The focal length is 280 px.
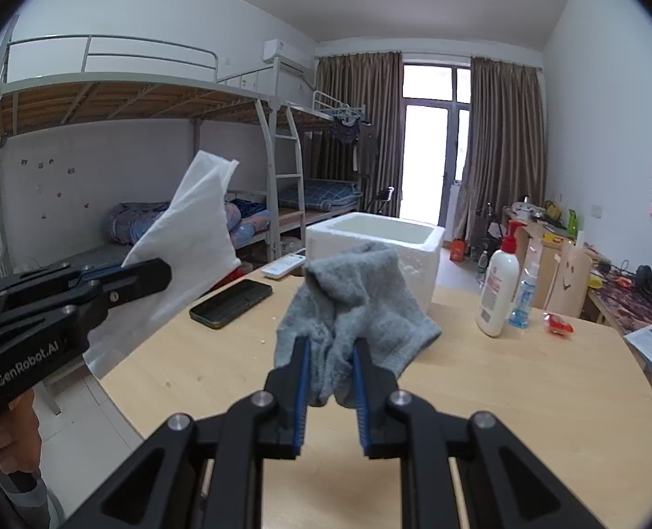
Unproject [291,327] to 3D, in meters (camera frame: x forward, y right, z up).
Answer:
(0.132, -0.017, -0.030)

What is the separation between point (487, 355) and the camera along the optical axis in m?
0.36

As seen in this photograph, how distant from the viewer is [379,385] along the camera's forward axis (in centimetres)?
8.7

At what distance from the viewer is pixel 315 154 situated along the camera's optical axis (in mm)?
3976

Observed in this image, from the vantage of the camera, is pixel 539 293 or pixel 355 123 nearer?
pixel 539 293

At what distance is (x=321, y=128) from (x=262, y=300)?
3209mm

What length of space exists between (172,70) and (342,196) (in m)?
2.47

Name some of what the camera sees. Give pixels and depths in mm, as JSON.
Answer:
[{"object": "grey sock", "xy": [352, 301], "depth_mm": 123}, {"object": "wooden table", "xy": [511, 374], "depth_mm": 315}]

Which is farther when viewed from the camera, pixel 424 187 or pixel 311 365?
pixel 424 187

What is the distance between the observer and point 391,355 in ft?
0.42

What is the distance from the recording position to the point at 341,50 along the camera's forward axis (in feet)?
10.81

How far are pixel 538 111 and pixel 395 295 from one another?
394.8 centimetres

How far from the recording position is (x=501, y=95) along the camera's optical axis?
2522mm

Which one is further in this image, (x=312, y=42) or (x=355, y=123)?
(x=312, y=42)

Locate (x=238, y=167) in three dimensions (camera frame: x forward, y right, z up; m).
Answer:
(2.925, -0.994, 1.108)

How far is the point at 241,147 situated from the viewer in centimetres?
287.3

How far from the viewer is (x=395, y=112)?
329.0 centimetres

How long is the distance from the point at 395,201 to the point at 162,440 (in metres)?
3.88
